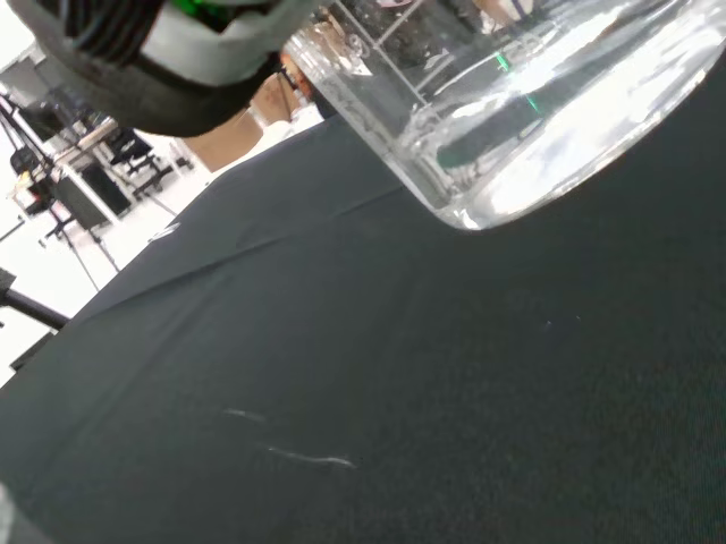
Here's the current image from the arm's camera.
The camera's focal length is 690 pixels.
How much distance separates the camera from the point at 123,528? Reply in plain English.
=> The depth of the point at 123,528 is 0.323 m.
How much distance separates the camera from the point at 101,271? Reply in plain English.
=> The depth of the point at 101,271 is 4.226 m.
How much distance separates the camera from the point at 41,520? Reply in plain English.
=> The depth of the point at 41,520 is 0.375 m.
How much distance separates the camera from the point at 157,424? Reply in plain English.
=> The depth of the point at 157,424 is 0.396 m.
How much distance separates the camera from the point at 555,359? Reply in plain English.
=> The depth of the point at 555,359 is 0.255 m.
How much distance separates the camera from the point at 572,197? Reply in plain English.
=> The depth of the point at 572,197 is 0.350 m.
